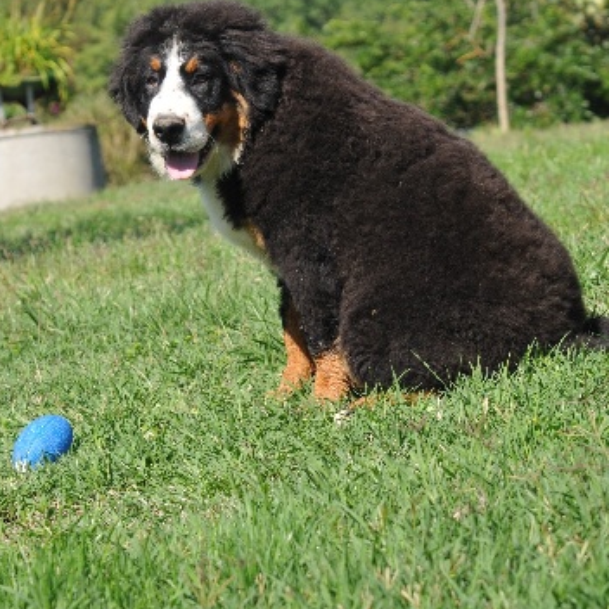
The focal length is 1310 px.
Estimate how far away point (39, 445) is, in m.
4.887
